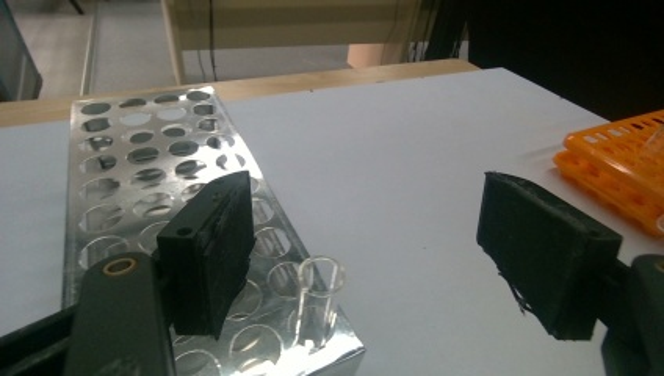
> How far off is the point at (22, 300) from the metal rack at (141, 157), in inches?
around 4.5 in
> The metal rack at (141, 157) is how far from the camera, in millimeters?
around 205 mm
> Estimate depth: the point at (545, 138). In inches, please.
around 17.3 in
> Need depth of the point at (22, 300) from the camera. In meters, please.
around 0.206 m
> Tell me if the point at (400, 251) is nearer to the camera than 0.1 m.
no
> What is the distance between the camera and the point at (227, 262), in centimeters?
around 7.9 cm
